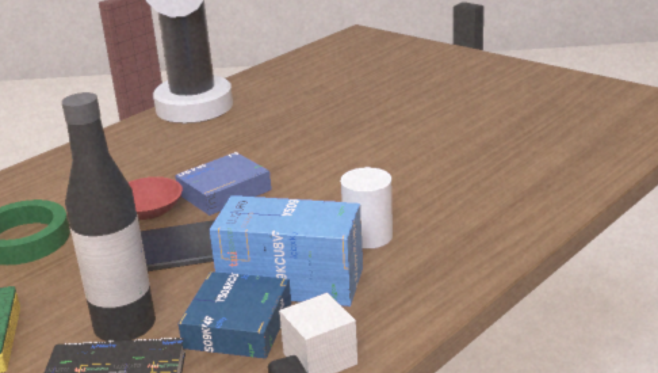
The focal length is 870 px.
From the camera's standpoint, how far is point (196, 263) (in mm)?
908

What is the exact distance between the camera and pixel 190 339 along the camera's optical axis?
30.58 inches

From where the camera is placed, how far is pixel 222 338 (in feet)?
2.516

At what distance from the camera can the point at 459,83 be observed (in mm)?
1314

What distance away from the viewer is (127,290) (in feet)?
2.550

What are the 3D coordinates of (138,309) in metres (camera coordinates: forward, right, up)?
(0.793, -0.176, -0.114)

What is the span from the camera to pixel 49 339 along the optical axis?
806 mm

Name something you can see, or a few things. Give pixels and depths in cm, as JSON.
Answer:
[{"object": "bottle", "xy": [104, 228], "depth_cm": 74.2}, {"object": "box", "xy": [222, 182], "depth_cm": 101.3}]

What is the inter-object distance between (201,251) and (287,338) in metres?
0.202

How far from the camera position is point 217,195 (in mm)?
996

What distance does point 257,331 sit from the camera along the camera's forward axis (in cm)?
75.5

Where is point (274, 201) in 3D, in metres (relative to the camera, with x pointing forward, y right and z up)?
(0.863, -0.055, -0.015)
